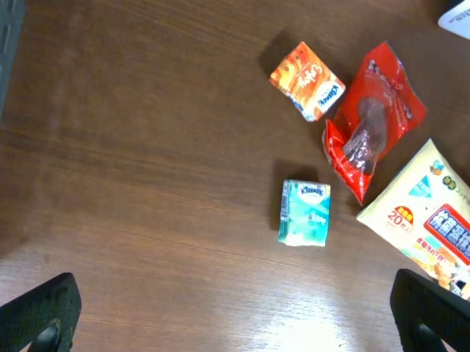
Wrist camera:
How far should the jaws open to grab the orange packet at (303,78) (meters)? 0.052
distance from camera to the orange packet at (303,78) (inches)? 13.8
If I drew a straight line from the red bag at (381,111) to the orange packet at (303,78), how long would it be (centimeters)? 10.2
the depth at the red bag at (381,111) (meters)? 0.368
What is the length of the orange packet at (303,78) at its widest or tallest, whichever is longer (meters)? 0.073
